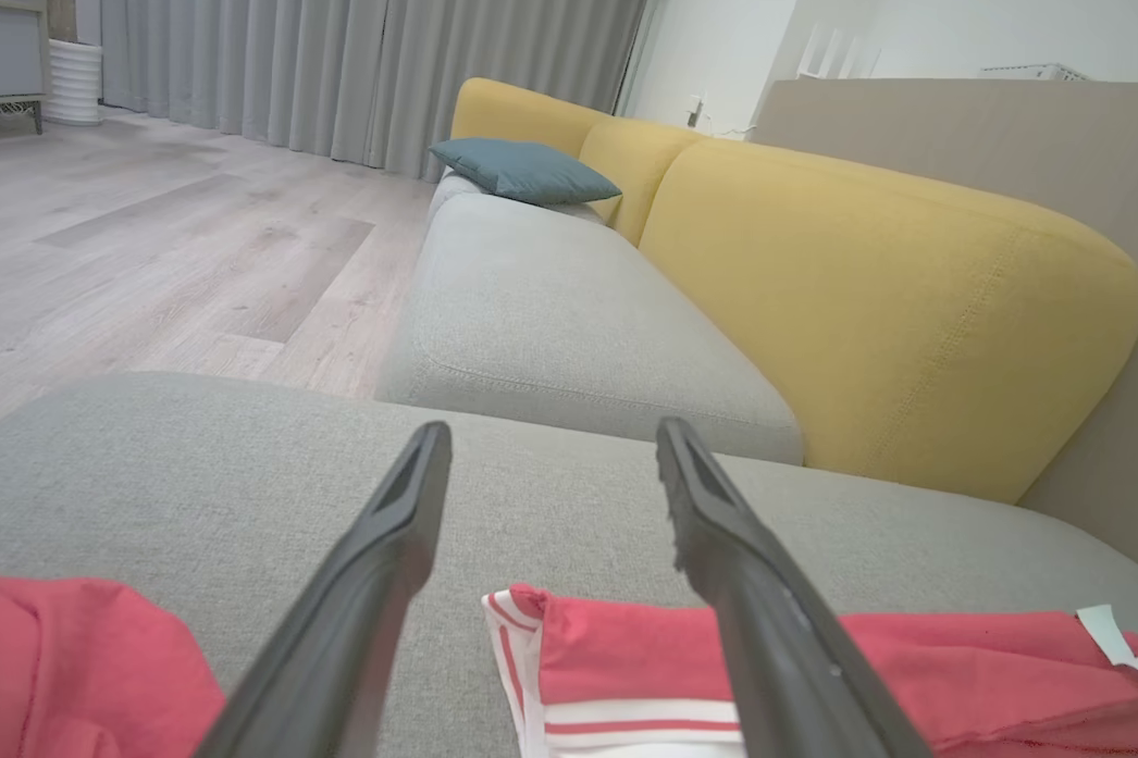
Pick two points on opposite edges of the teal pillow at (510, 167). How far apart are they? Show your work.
Physical size ~ 65.0 cm
Opposite edges: (429, 150), (621, 192)
Size in pixels = sqrt((621 - 429)**2 + (192 - 150)**2) = 197 px
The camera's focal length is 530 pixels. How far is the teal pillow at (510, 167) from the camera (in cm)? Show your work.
Depth = focal length * physical size / size in pixels = 530 * 65.0 / 197 = 174.9 cm
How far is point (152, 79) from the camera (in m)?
2.990
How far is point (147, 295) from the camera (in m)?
1.214
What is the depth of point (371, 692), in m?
0.063
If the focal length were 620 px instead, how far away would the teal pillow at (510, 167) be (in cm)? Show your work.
Depth = focal length * physical size / size in pixels = 620 * 65.0 / 197 = 204.6 cm
